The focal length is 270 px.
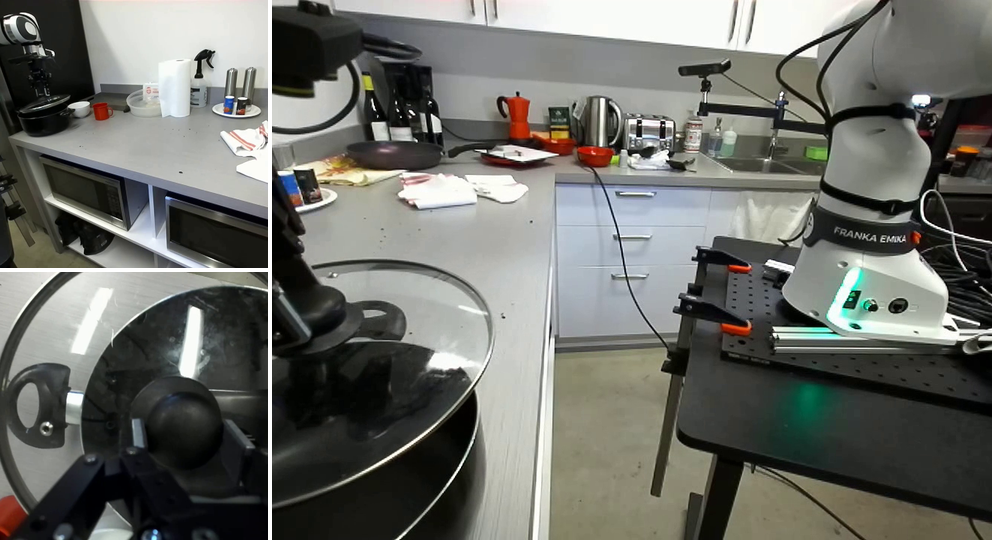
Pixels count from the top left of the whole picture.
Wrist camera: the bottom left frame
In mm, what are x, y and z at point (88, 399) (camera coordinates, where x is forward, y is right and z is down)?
(204, -35, -5)

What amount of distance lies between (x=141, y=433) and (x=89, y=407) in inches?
2.86

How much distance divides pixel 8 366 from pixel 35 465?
8.62 inches

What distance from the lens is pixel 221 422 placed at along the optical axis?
166 millimetres

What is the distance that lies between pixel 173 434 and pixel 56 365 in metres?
0.15

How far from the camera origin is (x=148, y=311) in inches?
7.82

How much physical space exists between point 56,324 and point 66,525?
313mm

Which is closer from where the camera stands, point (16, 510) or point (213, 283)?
point (213, 283)

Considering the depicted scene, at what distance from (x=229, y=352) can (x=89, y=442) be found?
125mm

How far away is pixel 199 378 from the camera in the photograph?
0.675 feet

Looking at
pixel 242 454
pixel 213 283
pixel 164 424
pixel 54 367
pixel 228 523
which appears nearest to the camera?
pixel 228 523

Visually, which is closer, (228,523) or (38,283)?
(228,523)

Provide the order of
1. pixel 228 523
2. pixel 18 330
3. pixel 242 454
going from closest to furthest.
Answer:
pixel 228 523 < pixel 242 454 < pixel 18 330

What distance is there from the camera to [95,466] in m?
0.11

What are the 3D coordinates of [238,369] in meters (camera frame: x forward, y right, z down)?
(0.207, 0.079, -0.028)

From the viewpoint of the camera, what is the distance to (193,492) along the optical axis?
0.20 m

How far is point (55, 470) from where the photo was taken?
37.7 cm

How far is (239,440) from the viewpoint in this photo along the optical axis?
142 millimetres

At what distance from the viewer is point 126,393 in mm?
204

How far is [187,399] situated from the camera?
0.529 feet

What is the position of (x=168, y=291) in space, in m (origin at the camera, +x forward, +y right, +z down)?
(0.333, 0.041, -0.139)

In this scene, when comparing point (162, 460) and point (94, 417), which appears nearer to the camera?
point (162, 460)

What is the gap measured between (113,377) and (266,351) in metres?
0.12
